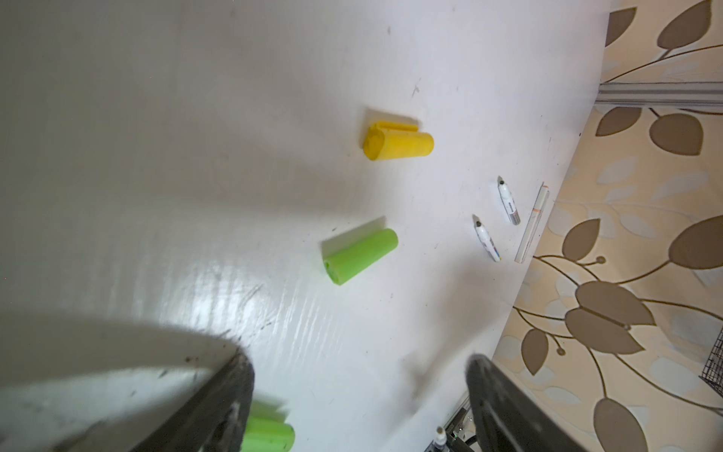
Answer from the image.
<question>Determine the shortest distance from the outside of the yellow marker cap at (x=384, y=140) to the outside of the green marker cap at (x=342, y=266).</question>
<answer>3cm</answer>
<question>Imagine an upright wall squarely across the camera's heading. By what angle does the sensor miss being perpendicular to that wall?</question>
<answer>51 deg</answer>
